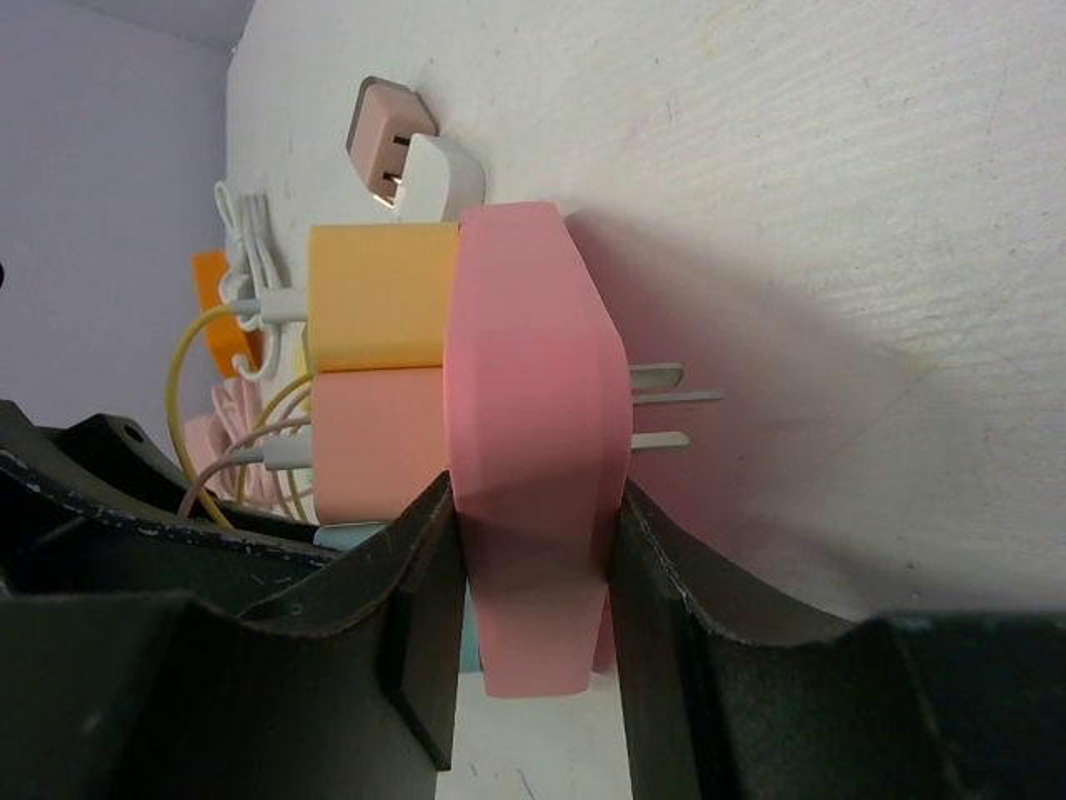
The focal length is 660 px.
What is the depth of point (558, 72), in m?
0.225
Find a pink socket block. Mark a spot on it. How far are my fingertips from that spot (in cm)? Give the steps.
Where the fingertips would meet: pixel (540, 489), depth ≈ 14.9 cm
Pink socket block: pixel (538, 412), depth ≈ 10.9 cm
Ahead = object depth − fingertip depth = 10.9 − 14.9 = -4.0 cm
Right of the fingertips ≈ 0.0 cm
Down from the fingertips ≈ -1.8 cm
Total distance = √(ahead² + right² + down²) = √((-4.0)² + 0.0² + (-1.8)²) = 4.4 cm
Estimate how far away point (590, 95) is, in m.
0.210
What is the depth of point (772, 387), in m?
0.154
